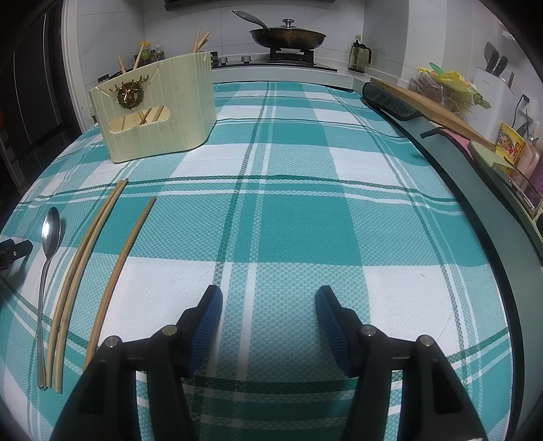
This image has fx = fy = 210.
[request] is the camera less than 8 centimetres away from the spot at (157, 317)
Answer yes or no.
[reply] no
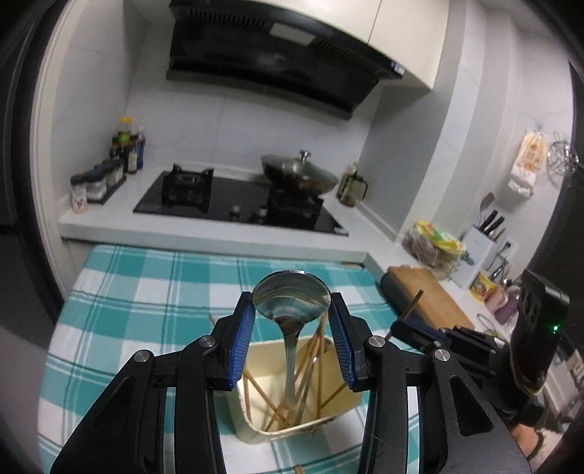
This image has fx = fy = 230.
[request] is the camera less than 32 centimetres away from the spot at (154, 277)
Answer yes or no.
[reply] no
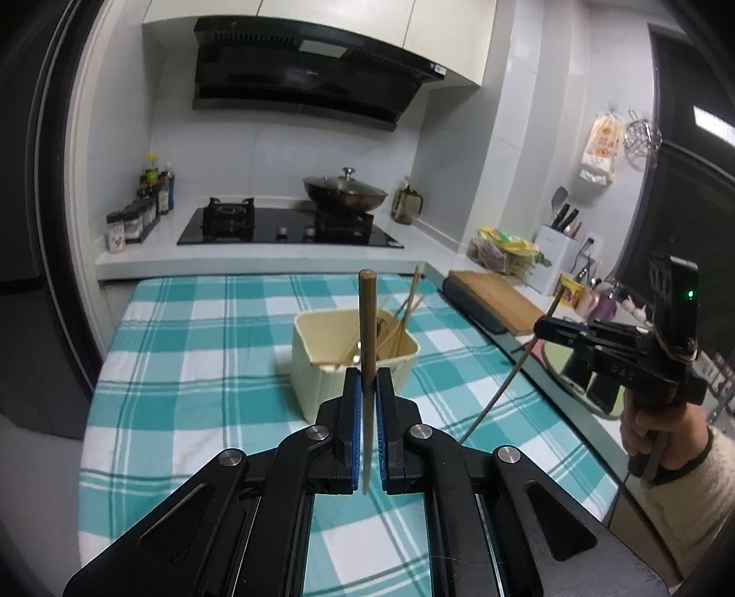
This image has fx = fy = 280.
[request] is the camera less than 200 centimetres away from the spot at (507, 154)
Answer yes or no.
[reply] yes
